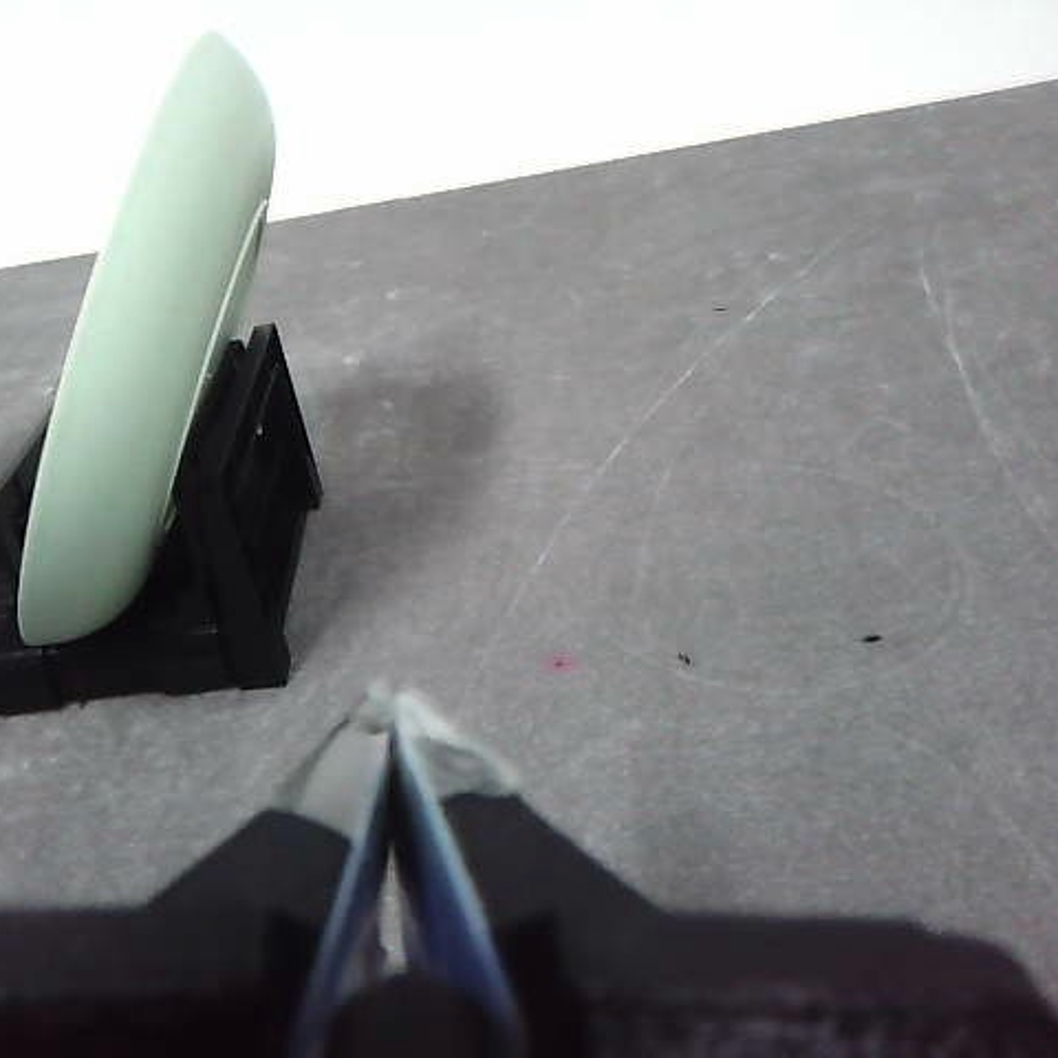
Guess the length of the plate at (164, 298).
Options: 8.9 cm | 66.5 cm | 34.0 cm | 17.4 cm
17.4 cm

